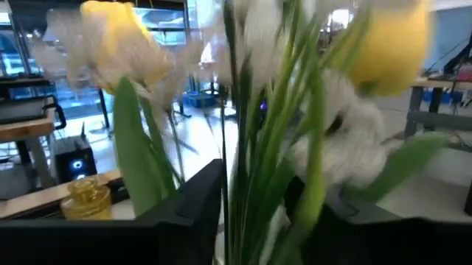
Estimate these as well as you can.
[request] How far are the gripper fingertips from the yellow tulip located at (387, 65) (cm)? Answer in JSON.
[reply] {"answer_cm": 6.9}
